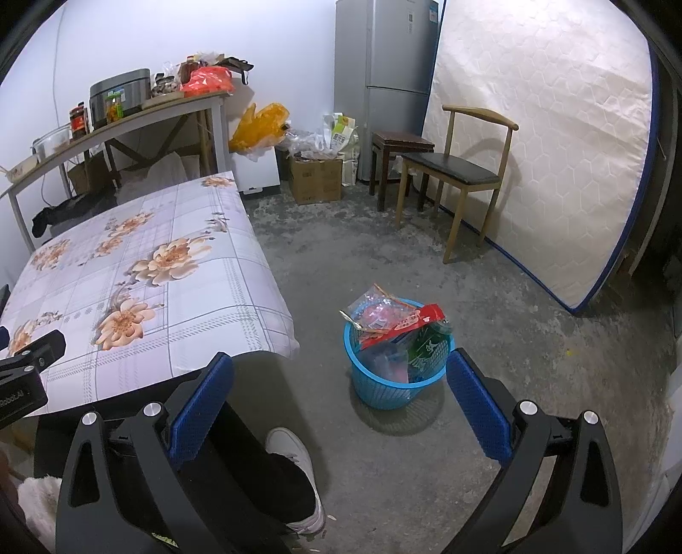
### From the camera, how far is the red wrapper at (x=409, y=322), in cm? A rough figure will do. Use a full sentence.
The distance between the lens and the red wrapper at (x=409, y=322) is 53 centimeters.

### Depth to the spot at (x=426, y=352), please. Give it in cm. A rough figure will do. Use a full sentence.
Looking through the camera, the spot at (x=426, y=352) is about 54 centimeters away.

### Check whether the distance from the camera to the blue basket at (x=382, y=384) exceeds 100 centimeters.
No.

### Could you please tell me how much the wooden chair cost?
Sorry, the photo can't show that.

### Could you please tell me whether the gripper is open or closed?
The gripper is open.

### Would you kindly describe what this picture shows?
It shows a room with a grey floor, a table with a flowery cover, a wooden chair, a tall fridge and a blue basket full of wrappers, seen past a gripper's two jaws.

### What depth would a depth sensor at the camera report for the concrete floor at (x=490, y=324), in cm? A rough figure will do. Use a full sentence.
Along the camera's viewing axis, the concrete floor at (x=490, y=324) is 84 centimeters out.

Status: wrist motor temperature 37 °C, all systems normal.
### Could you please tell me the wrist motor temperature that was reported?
The reported wrist motor temperature is 37 °C.

